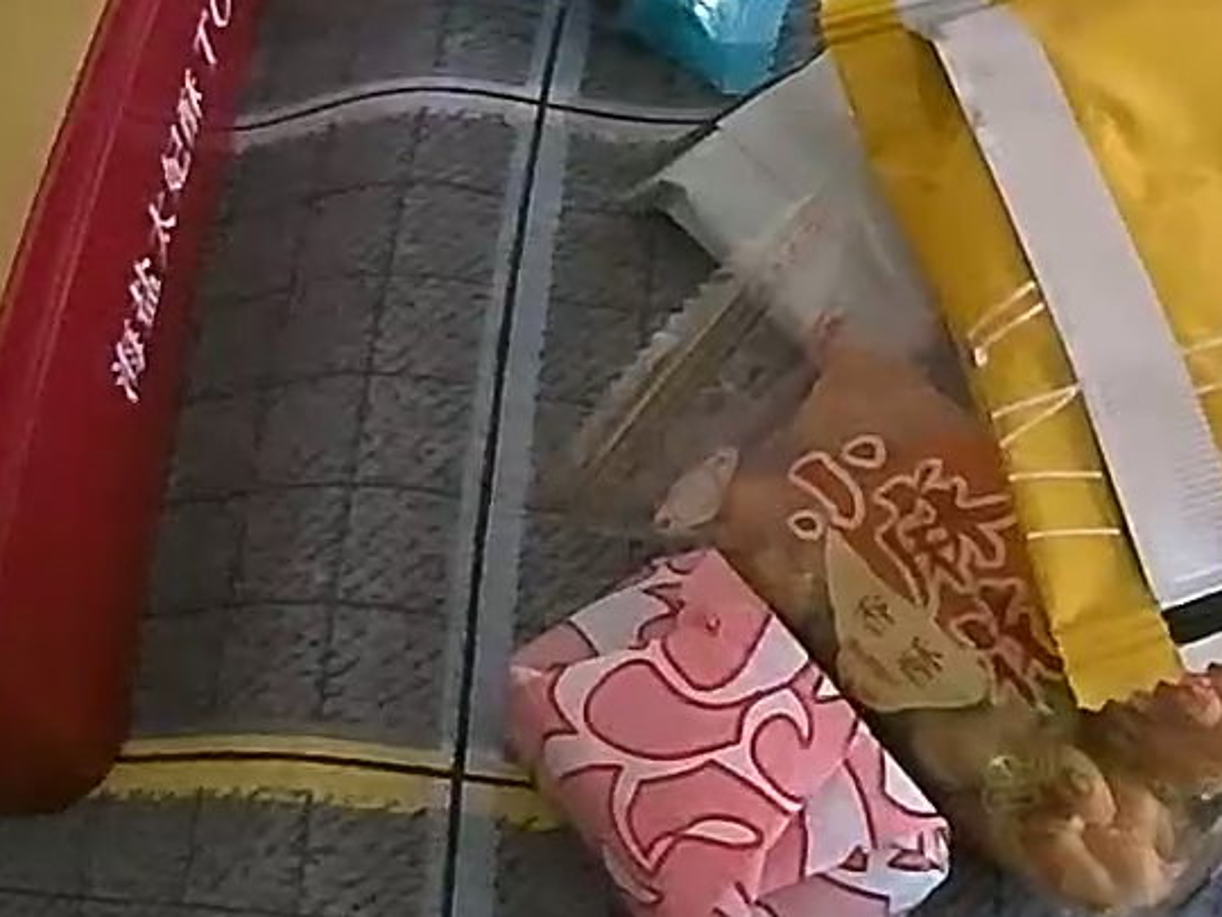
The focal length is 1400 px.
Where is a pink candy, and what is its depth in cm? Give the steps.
Location: (761, 836)
Opposite edges: (603, 859), (838, 690)
Apparent size = √((838 − 603)² + (859 − 690)²) = 289 px
Real size ≈ 3.2 cm
Distance = focal length × real size / apparent size = 1400 × 3.2 / 289 = 15.5 cm
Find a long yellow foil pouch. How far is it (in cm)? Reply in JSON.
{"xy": [1214, 295], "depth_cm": 14.9}
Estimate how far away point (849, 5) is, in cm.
17.4
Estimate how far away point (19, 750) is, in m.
0.156
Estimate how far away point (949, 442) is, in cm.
16.1
